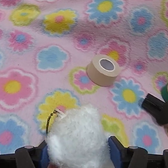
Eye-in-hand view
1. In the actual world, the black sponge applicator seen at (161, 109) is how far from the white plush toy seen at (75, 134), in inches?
Close to 6.4 in.
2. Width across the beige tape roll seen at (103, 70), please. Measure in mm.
Approximately 46 mm.
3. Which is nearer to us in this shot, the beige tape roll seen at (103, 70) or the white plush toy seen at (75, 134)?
The white plush toy is nearer the lens.
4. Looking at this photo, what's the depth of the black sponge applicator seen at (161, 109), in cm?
Approximately 23.0 cm.
